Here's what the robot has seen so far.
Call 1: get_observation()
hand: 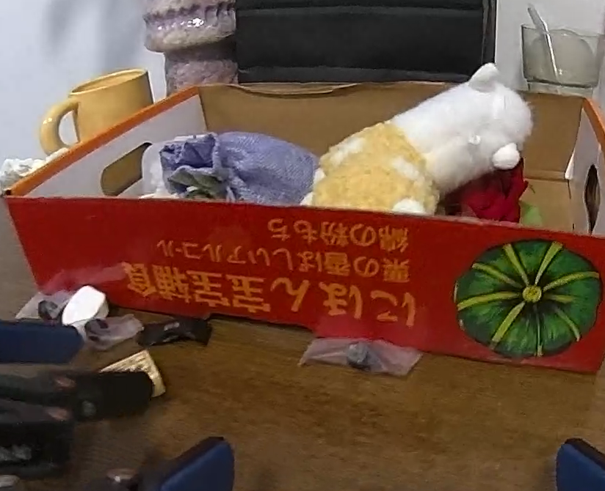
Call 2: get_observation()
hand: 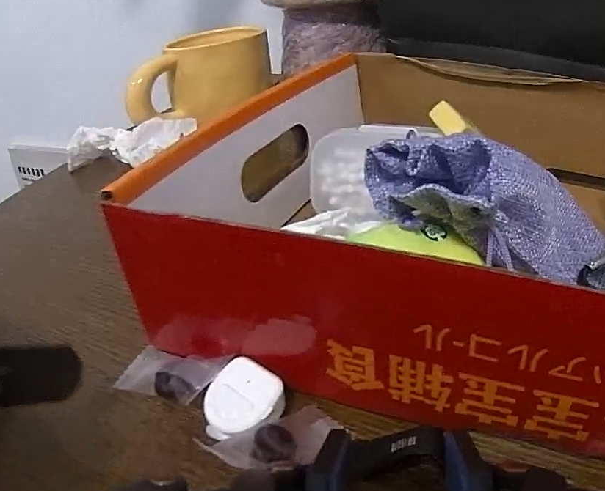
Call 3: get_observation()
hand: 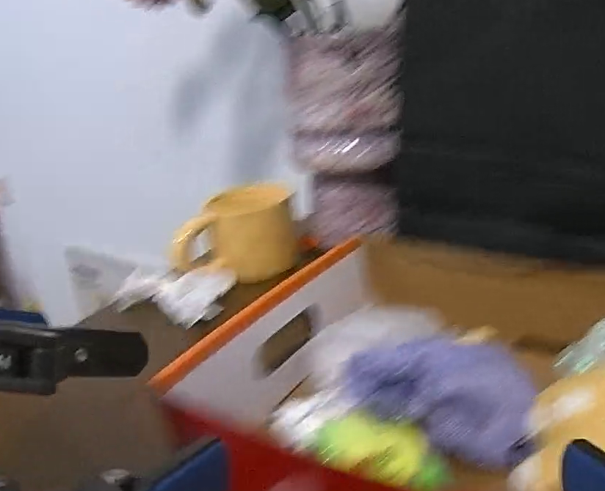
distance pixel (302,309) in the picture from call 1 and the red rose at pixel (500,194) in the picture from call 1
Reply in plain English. Straight-line distance, pixel (302,309) in the picture from call 1 to the red rose at pixel (500,194) in the picture from call 1: 12cm.
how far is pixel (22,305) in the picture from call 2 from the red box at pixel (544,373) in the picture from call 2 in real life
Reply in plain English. The distance from the red box at pixel (544,373) in the picture from call 2 to pixel (22,305) in the picture from call 2 is 26cm.
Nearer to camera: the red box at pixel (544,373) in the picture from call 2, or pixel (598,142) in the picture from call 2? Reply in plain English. Of the red box at pixel (544,373) in the picture from call 2 and pixel (598,142) in the picture from call 2, the camera is closer to the red box at pixel (544,373) in the picture from call 2.
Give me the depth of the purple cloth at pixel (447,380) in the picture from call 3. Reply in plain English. The distance from the camera to the purple cloth at pixel (447,380) in the picture from call 3 is 27cm.
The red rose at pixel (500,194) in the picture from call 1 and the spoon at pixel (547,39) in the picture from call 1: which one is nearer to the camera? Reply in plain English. Comparing the red rose at pixel (500,194) in the picture from call 1 with the spoon at pixel (547,39) in the picture from call 1, the nearer to the camera is the red rose.
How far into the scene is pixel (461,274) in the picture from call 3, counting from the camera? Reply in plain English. From where the picture was taken, pixel (461,274) in the picture from call 3 is about 39cm away.
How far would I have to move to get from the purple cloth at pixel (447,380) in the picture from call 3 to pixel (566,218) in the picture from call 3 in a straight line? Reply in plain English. The 3D distance between the purple cloth at pixel (447,380) in the picture from call 3 and pixel (566,218) in the picture from call 3 comes to 24cm.
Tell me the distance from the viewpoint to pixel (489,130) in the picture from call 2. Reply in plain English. Seen from the camera, pixel (489,130) in the picture from call 2 lies at a depth of 33cm.
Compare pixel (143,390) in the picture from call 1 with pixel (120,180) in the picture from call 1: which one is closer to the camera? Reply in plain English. Checking pixel (143,390) in the picture from call 1 against pixel (120,180) in the picture from call 1, the one with less depth is pixel (143,390) in the picture from call 1.
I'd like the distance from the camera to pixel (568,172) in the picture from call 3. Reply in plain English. The camera sees pixel (568,172) in the picture from call 3 at a depth of 41cm.
